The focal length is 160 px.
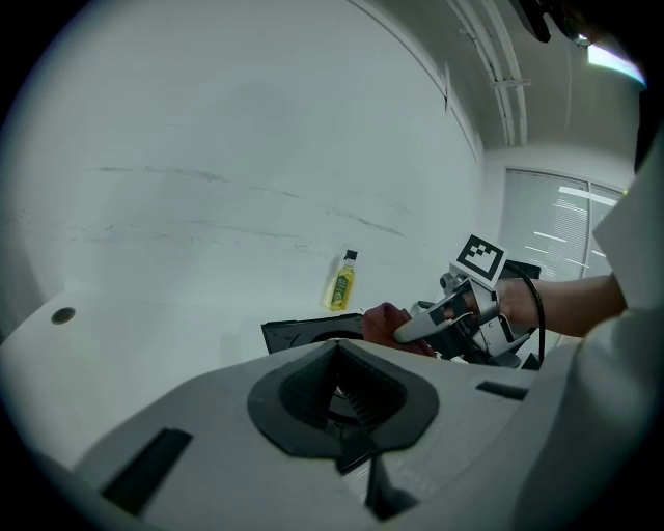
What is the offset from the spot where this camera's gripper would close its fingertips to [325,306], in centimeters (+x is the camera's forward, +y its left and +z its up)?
(40.9, 3.4, -8.9)

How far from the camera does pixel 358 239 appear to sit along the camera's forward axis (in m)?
0.541

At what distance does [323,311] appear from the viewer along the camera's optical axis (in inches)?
19.59

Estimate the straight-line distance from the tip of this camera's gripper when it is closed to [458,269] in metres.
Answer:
0.175

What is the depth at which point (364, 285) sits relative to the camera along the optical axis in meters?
0.627

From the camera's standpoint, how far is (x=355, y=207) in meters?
0.497

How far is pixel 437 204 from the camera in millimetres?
795

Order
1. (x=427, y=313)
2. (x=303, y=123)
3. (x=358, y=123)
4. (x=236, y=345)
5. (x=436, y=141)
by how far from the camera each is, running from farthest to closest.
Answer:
(x=436, y=141), (x=358, y=123), (x=303, y=123), (x=236, y=345), (x=427, y=313)

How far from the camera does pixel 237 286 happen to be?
1.208ft

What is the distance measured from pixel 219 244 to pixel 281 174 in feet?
0.745

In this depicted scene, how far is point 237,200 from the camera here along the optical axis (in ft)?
1.033

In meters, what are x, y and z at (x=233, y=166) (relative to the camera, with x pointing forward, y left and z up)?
(0.287, 0.225, 0.223)

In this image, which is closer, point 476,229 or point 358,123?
point 358,123

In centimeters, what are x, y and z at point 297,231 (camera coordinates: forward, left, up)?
(41.7, 9.8, 9.0)

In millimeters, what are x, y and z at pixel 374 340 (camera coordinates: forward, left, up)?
(215, -61, -113)

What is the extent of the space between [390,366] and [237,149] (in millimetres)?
450

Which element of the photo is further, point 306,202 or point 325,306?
point 325,306

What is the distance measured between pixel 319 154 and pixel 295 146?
0.070m

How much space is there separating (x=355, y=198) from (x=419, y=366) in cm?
50.3

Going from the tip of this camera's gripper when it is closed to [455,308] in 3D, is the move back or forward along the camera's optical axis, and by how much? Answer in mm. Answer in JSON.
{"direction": "forward", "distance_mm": 60}

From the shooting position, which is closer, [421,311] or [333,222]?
[333,222]

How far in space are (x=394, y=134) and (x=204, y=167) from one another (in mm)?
656

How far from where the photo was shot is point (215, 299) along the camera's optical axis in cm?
34.3

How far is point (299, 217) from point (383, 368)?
403 millimetres

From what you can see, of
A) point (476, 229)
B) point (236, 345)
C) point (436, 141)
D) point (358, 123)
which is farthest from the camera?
point (476, 229)

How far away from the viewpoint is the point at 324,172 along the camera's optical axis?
1.333 ft

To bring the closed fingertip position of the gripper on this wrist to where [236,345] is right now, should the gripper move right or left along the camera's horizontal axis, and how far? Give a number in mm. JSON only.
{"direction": "left", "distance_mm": 198}
